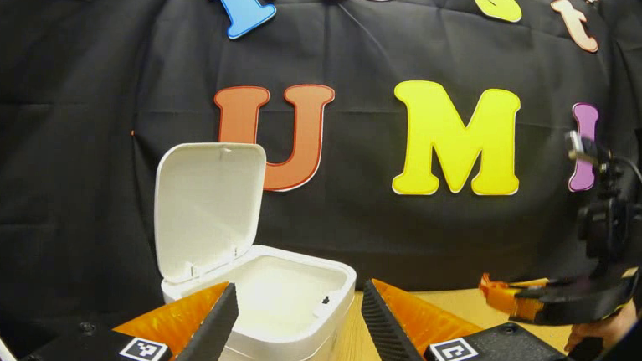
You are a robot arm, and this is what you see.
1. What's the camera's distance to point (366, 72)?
61.6 centimetres from the camera.
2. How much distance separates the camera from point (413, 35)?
About 59.0 centimetres from the camera.
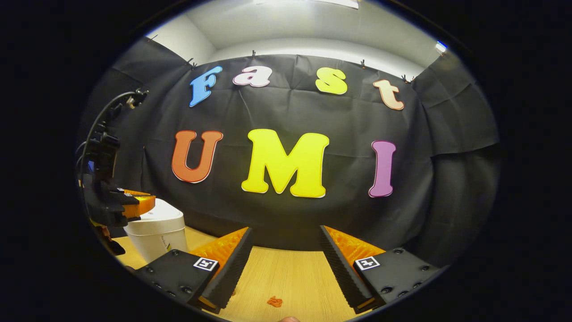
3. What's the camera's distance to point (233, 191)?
62.3 centimetres from the camera.
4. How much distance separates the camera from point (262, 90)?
About 72.7 centimetres from the camera.
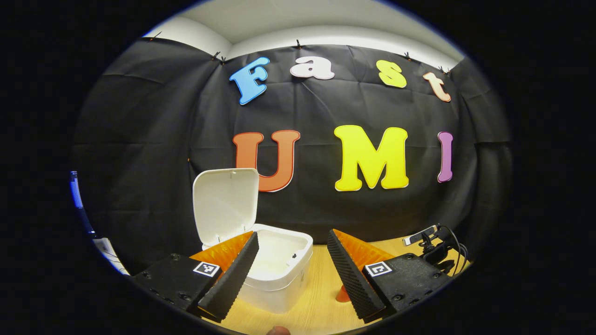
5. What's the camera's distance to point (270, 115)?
65.1 centimetres from the camera.
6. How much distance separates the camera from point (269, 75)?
About 65.4 centimetres from the camera.
